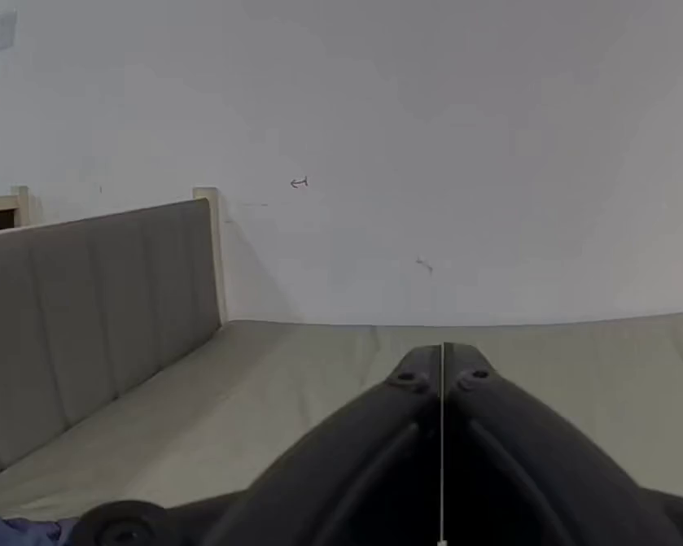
Compare point [282, 287] with point [184, 307]: which one is closer to the camera?

point [184, 307]

Estimate depth: point [232, 91]. Answer in m. Digits only.

1.224

how much further is point [300, 84] than point [47, 343] from the cam
Answer in m. Digits only.

0.447

distance camera point [489, 38]
Answer in m. Digits only.

1.016

If you stretched a string from point [282, 287] straight to point [184, 307], how long would it be? Answer in m. Digits only.

0.296

What's the straight distance from point [232, 91] over to point [428, 256]? Answer in m. Digits only.

0.712

Checking: how far is point [428, 256] from my camera right now? Answer in m. Digits only.

1.198

